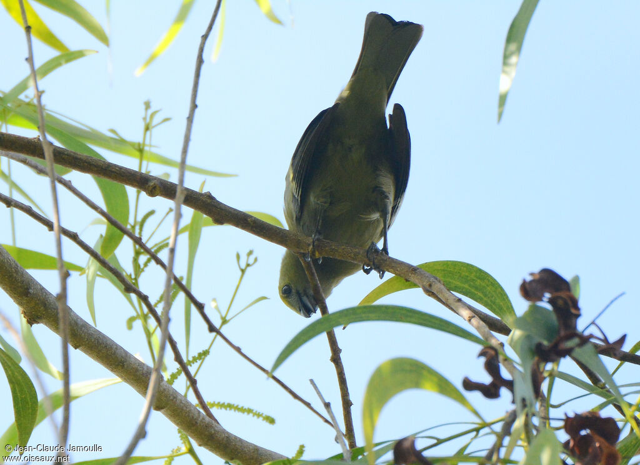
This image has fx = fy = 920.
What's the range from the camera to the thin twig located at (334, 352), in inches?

17.2 inches

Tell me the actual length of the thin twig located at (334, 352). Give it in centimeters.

9.5 centimeters

